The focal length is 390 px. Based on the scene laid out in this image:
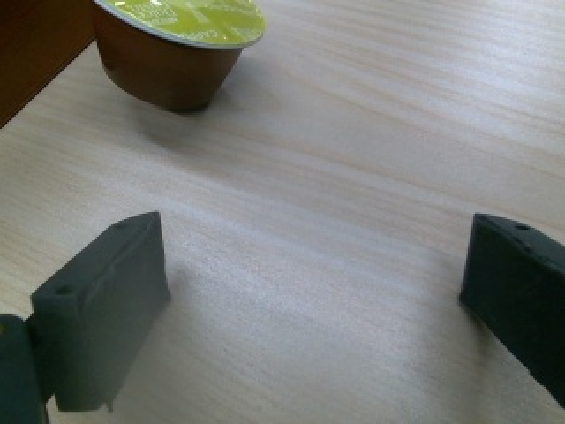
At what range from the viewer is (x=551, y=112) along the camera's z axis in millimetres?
134

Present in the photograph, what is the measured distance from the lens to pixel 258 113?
13.3 centimetres

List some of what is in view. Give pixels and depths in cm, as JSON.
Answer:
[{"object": "capsule", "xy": [177, 45], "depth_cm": 10.0}]

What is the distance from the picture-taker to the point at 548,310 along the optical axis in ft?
0.216

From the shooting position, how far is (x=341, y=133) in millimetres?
129

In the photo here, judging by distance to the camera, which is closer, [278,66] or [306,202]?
[306,202]

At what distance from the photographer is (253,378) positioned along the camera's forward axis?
0.093 m

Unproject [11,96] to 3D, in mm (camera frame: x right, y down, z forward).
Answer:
(-92, -39, 128)

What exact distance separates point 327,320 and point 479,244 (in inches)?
1.62

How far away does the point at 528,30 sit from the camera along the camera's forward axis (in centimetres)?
15.4

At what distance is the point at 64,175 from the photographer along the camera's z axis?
12.1 centimetres

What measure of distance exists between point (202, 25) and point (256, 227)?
5.7cm

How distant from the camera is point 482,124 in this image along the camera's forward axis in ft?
0.430

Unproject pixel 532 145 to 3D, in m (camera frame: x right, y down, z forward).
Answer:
(0.083, -0.022, 0.127)

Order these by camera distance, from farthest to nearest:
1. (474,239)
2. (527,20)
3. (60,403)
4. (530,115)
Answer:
(527,20), (530,115), (474,239), (60,403)

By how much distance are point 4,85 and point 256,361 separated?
11.9cm
